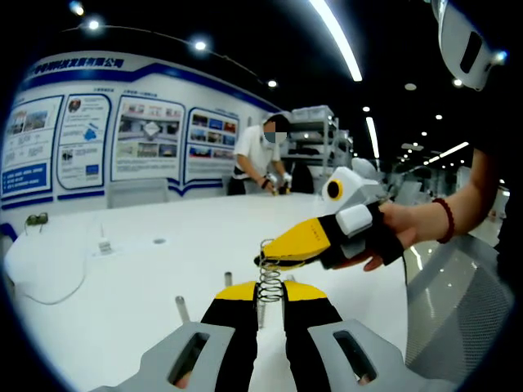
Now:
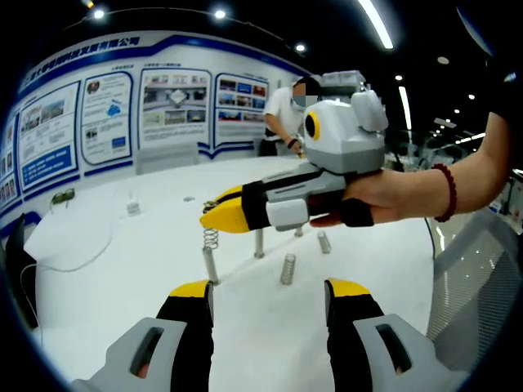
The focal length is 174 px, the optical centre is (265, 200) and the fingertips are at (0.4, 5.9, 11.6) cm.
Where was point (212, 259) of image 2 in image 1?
[185, 308]
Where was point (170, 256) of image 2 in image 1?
[145, 302]
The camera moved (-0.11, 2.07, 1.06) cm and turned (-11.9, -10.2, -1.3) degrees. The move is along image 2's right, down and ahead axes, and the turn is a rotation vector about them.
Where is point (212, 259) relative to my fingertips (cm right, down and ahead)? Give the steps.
Same point in image 1: (185, 308)
Lens distortion: too large to triangulate
Depth by eye ~ 18.7 cm
Right of the camera ~ -6.2 cm
Down from the camera ~ 6.8 cm
Offset = (right, down, depth) - fingertips = (-6.2, 6.8, 18.7) - (0.4, 5.9, 11.6) = (-6.6, 0.9, 7.1) cm
Between the fingers? no
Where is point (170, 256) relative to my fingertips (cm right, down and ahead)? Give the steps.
Same point in image 1: (145, 302)
Lens distortion: too large to triangulate
Depth by eye ~ 24.4 cm
Right of the camera ~ -15.7 cm
Down from the camera ~ 9.3 cm
Offset = (right, down, depth) - fingertips = (-15.7, 9.3, 24.4) - (0.4, 5.9, 11.6) = (-16.1, 3.4, 12.8) cm
Between the fingers? no
